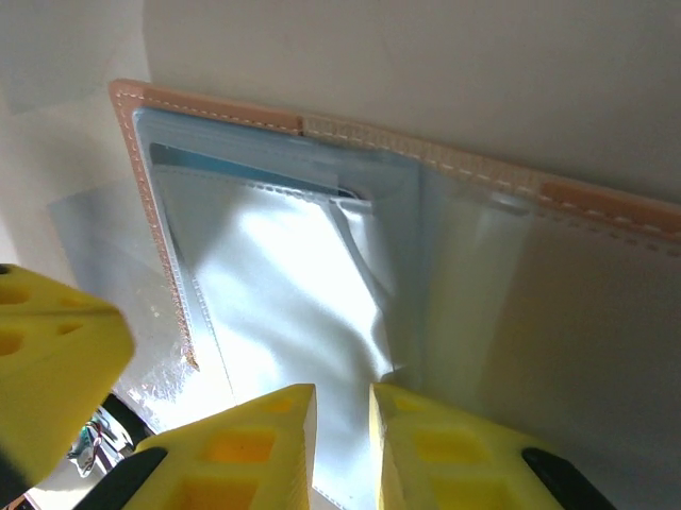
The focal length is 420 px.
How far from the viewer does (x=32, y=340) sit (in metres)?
0.100

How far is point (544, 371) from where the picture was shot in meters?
0.072

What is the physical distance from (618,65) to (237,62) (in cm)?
6.5

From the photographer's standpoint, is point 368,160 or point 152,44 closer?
point 368,160

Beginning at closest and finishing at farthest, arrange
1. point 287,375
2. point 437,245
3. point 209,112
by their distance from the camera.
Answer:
point 437,245
point 209,112
point 287,375

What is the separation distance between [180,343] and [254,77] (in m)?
0.123

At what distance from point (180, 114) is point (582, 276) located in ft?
0.301

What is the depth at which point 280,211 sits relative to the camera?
0.090 m

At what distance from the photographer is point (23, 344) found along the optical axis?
100 millimetres

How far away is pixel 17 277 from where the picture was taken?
4.62 inches

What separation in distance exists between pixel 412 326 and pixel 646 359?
0.038m

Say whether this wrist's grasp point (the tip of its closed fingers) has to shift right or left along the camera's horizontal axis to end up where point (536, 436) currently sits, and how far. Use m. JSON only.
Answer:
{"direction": "right", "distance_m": 0.037}

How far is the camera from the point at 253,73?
0.082 m

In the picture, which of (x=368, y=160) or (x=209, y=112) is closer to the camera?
(x=368, y=160)

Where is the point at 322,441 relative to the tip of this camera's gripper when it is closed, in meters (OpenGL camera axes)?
(-0.006, -0.023, -0.033)

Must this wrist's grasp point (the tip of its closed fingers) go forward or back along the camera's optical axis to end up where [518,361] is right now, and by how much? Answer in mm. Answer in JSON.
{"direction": "back", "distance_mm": 20}

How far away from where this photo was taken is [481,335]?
76mm

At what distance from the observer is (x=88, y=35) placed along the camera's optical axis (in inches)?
4.31

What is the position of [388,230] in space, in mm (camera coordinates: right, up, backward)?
(9, 5, -76)

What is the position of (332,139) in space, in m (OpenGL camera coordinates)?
(-0.001, 0.021, -0.077)

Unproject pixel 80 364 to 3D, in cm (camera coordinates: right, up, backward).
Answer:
(-6.5, -2.8, -10.4)

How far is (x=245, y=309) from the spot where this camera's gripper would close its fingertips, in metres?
0.042

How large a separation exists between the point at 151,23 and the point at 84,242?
12.4 cm

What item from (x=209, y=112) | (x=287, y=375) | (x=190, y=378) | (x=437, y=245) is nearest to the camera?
(x=437, y=245)

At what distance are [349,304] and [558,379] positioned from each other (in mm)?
42

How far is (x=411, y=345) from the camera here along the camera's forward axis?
3.41 inches

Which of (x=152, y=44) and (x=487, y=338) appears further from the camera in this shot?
(x=152, y=44)
